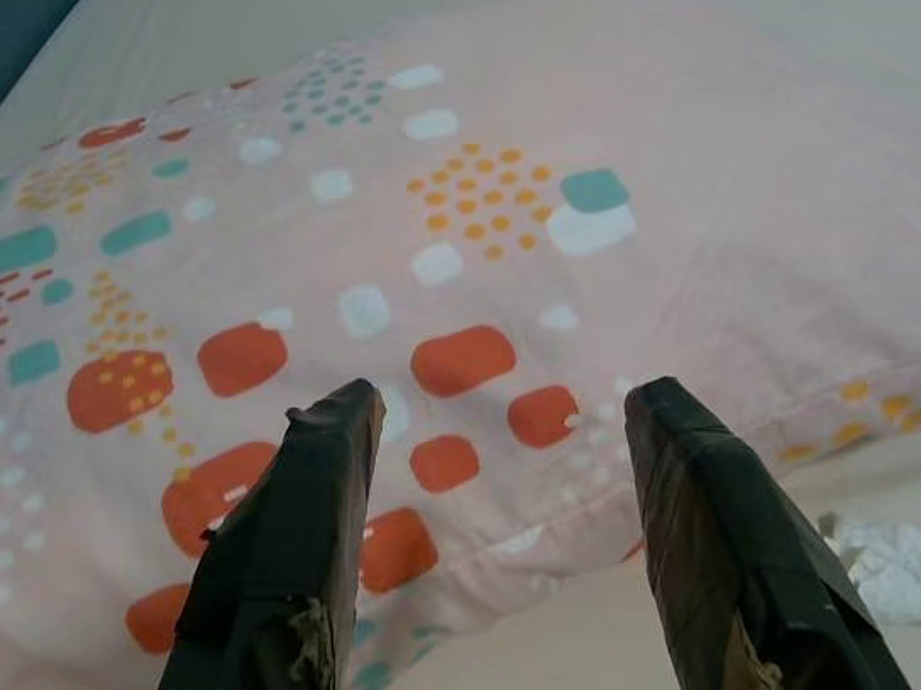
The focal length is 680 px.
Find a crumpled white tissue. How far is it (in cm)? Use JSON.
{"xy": [894, 558], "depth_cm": 30.5}
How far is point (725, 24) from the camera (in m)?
0.36
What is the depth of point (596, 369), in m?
0.24
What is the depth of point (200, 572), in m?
0.07
